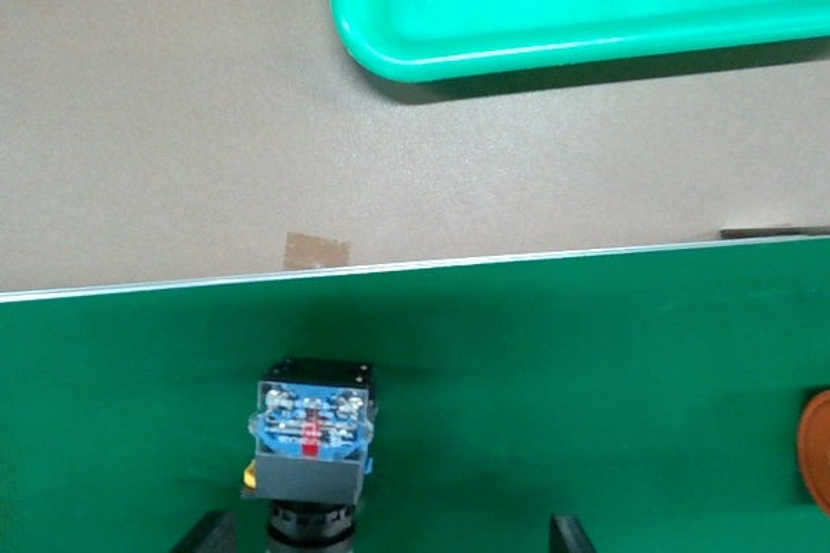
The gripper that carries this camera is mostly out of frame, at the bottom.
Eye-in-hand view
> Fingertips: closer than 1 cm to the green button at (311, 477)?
nope
